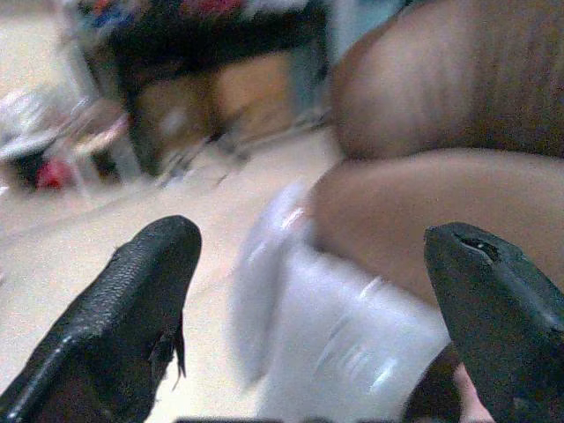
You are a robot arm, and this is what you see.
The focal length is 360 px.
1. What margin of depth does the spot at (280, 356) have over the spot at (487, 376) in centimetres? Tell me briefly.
Looks like 48.1 cm.
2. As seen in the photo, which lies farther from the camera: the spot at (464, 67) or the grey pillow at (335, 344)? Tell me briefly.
The spot at (464, 67) is further.
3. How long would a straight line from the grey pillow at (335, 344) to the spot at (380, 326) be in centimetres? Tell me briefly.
approx 6.6 cm
